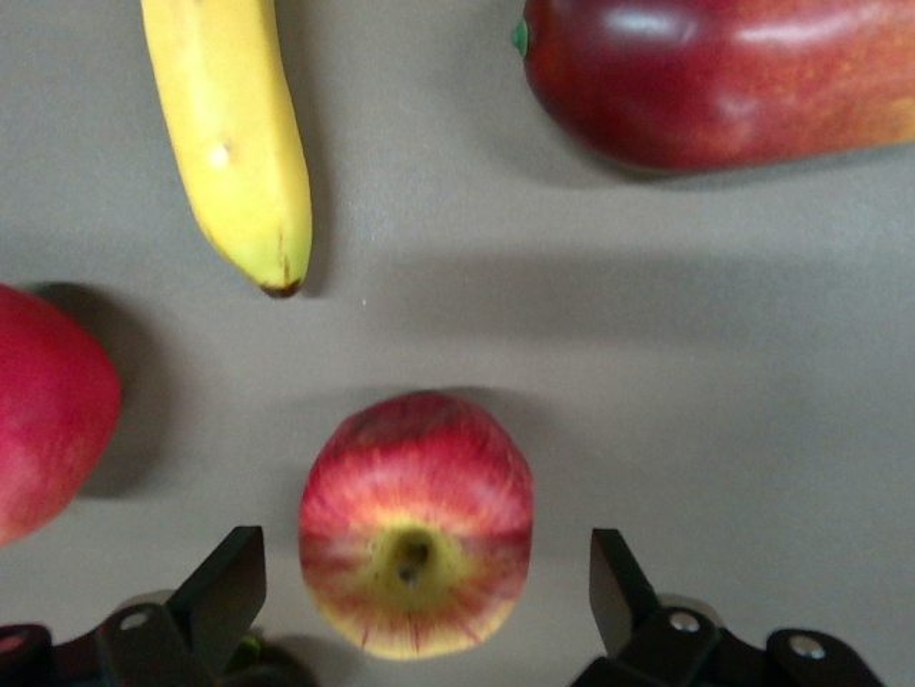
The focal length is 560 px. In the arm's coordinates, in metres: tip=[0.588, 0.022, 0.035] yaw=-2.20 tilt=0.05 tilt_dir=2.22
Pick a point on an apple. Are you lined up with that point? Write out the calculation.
Apple: pixel (415, 523)
Where the gripper would land: (427, 559)
Gap right in the image ≈ 0.000 m
Gap up in the image ≈ 0.022 m
Image right, in the arm's axes = (cos(yaw), sin(yaw)) = (cos(-2.20), sin(-2.20)) = (-0.589, -0.808)
Image up, in the arm's axes = (-sin(yaw), cos(yaw)) = (0.808, -0.589)
Move = gap right × image right + gap up × image up = 0.000 × (-0.589, -0.808) + 0.022 × (0.808, -0.589) = (0.018, -0.013) m
Goal = tip + move = (0.588, 0.022) + (0.018, -0.013) = (0.606, 0.009) m
Length of the move = √(0.018² + (-0.013)²) = 0.022 m
Lined up (within 0.02 m)? 0.022 ≥ 0.02, so no
